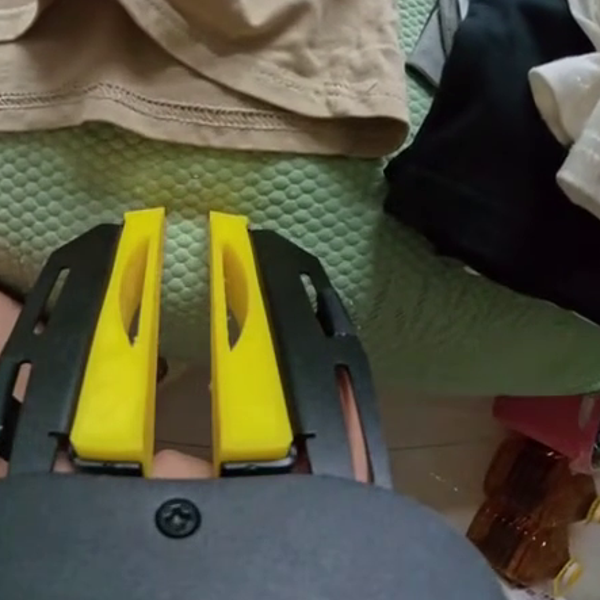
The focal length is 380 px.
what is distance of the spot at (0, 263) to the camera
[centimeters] 14.1 centimeters
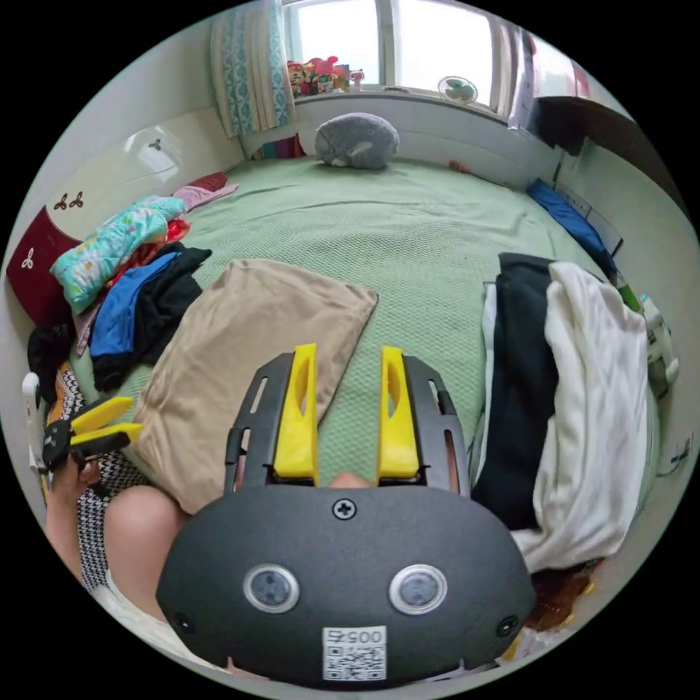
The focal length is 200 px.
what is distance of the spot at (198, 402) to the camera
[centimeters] 21.9 centimeters
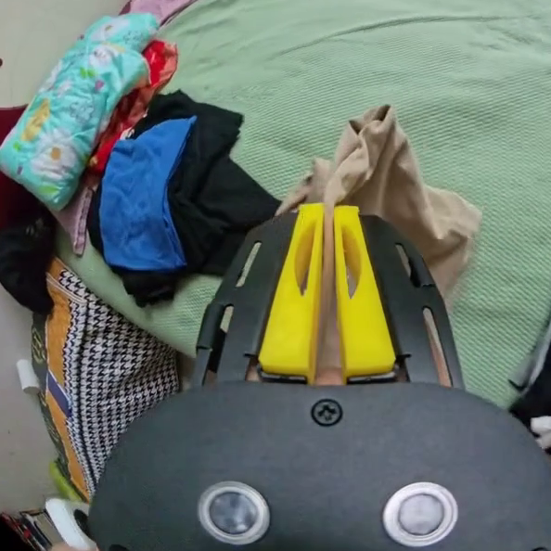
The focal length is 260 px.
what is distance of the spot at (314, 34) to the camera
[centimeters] 34.8 centimeters
